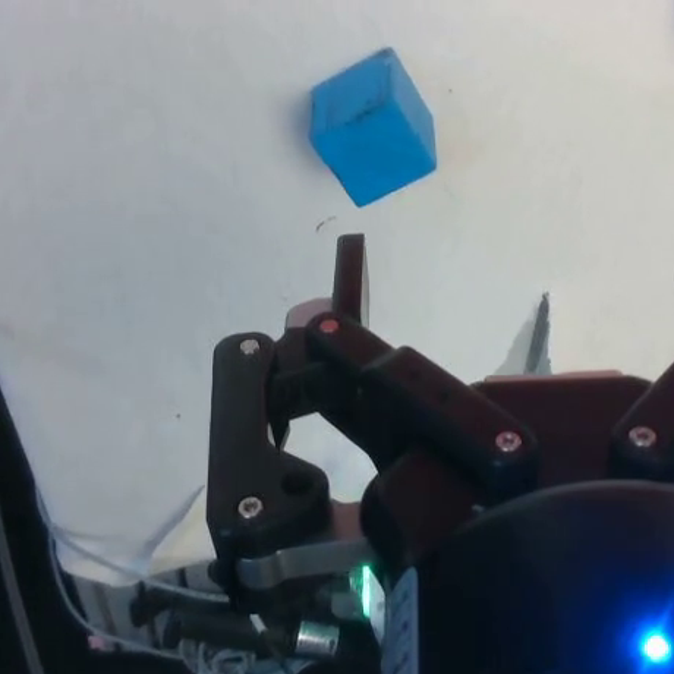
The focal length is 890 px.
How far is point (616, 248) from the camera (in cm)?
56.1
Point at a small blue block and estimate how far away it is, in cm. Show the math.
Location: (371, 132)
Edges: (340, 72), (402, 185)
Apparent size = √((402 - 340)² + (185 - 72)²) = 129 px
Real size ≈ 6.6 cm
Depth = focal length × real size / apparent size = 890 × 6.6 / 129 = 45.5 cm
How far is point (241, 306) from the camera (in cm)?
58.9
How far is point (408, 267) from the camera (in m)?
0.57
